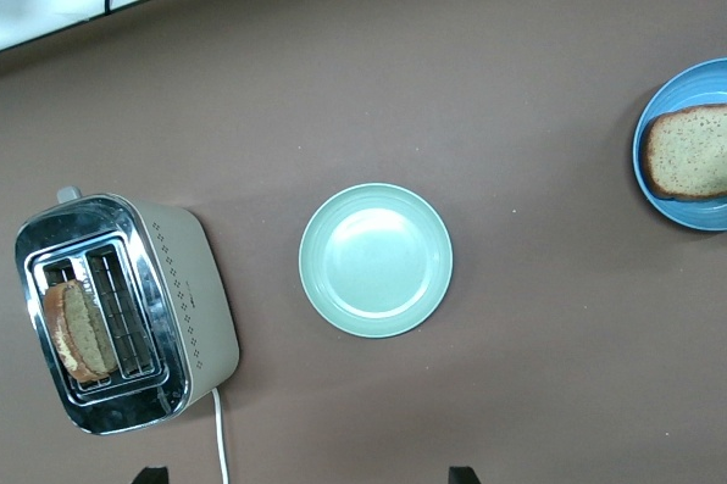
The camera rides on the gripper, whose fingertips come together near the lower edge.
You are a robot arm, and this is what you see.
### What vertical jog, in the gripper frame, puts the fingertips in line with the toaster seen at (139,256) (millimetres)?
76 up

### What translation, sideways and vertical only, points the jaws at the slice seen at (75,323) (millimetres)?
253 left, 10 up

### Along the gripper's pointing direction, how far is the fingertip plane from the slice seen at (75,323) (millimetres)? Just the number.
301

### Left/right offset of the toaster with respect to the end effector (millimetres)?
195 left

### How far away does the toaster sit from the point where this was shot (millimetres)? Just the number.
480

